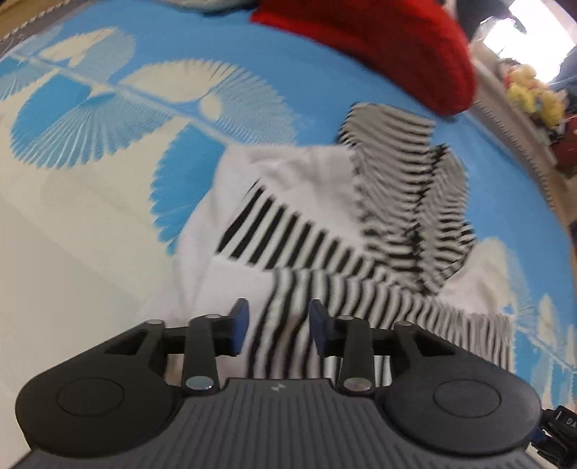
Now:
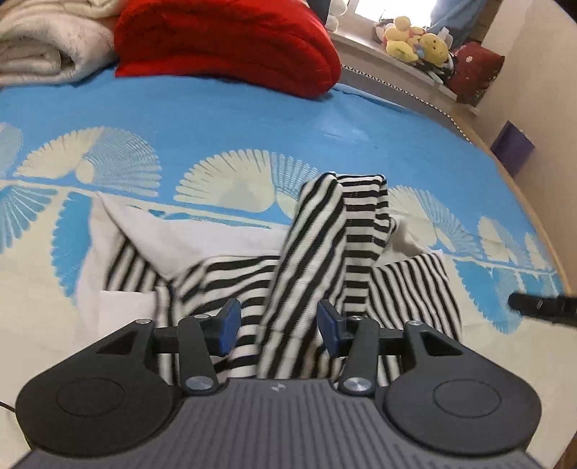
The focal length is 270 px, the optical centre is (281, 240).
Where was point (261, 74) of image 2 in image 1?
[400, 74]
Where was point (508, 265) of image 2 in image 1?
[548, 349]
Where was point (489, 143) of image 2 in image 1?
[570, 219]
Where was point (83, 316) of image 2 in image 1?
[182, 274]
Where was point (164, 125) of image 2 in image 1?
[304, 89]
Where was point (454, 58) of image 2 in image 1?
[566, 124]
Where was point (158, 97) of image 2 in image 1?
[297, 58]
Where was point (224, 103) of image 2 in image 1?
[363, 89]
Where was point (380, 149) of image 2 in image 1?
[488, 193]
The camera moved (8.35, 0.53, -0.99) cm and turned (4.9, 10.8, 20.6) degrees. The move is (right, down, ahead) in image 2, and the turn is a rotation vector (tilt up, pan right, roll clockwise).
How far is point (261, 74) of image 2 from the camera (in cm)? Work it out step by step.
Same point in image 1: (400, 74)
Lens distortion: too large to triangulate
Depth ≈ 56.7 cm
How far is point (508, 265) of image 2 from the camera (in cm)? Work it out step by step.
Same point in image 1: (548, 349)
Lens distortion: too large to triangulate
Depth ≈ 46.6 cm
